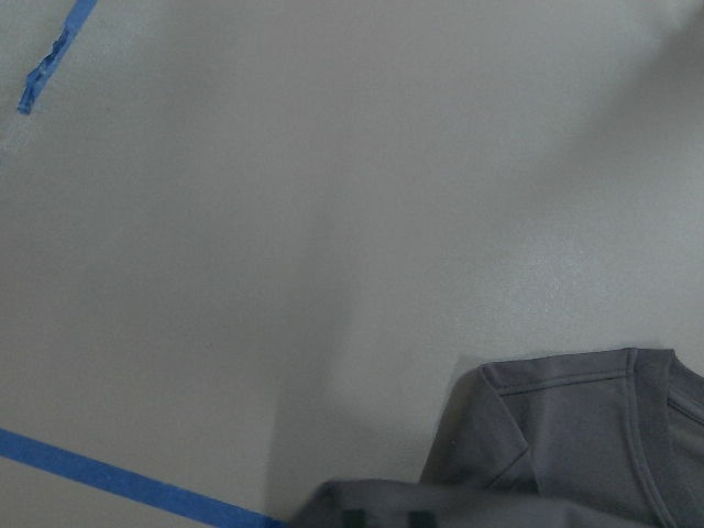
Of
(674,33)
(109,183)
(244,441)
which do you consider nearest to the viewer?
(244,441)

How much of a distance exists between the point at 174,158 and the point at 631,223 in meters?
0.252

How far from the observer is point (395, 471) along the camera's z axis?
231 millimetres

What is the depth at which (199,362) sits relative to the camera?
0.764 feet

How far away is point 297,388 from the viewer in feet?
0.773

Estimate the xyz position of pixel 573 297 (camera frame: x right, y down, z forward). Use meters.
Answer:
(0.116, 0.016, 0.269)

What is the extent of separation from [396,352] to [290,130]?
0.130 metres

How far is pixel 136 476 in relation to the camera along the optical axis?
0.216m

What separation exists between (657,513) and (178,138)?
298mm

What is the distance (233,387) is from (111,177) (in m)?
0.121

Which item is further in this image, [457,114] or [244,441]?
[457,114]

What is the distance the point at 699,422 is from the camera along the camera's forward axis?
25.8cm

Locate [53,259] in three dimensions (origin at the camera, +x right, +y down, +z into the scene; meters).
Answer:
(-0.139, -0.004, 0.238)

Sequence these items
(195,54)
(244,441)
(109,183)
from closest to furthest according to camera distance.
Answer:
(244,441)
(109,183)
(195,54)

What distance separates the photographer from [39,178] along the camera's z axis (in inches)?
9.77

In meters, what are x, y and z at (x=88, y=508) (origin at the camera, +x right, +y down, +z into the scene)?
(-0.109, 0.100, 0.210)

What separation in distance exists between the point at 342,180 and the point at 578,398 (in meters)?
0.161

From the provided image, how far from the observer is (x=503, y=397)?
0.246 meters

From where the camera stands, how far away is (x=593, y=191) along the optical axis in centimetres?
29.1

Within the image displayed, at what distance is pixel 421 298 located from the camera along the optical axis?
10.12 inches

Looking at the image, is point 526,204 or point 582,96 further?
point 582,96

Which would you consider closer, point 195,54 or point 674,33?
point 195,54

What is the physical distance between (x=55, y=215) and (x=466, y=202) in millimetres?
207
